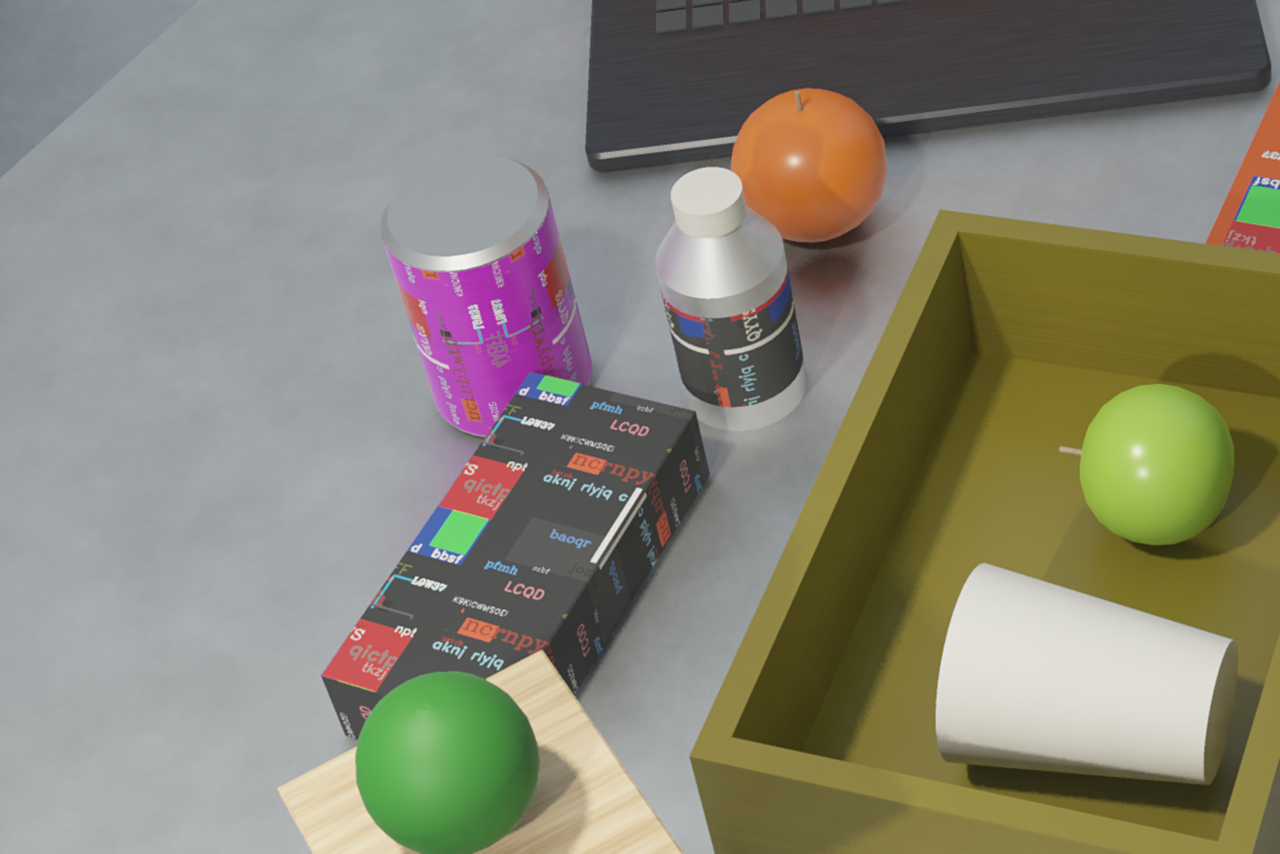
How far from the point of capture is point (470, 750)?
31.18 inches

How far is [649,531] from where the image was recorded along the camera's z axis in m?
1.11

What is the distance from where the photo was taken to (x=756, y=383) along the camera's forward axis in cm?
115.2

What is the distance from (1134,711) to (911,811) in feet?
0.30

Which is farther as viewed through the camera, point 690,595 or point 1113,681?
point 690,595

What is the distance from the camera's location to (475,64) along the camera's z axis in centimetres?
139.2

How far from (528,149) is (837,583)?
37.6cm

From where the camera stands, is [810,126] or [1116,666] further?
[810,126]

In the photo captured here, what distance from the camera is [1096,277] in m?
1.11

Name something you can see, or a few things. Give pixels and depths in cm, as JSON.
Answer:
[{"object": "can", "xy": [483, 284], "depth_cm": 112.3}, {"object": "cup", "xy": [1080, 685], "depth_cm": 95.8}]

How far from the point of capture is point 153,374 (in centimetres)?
126.5

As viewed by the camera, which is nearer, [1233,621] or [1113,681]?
[1113,681]

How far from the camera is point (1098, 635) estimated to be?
964 mm

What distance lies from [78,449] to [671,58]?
35.7 centimetres

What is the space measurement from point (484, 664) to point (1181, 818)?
274 mm

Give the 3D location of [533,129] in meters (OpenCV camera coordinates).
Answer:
(-0.054, -0.151, 1.346)

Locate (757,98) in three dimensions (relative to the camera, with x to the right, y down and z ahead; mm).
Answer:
(58, -162, 1313)

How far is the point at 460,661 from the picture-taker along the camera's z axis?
1051 millimetres
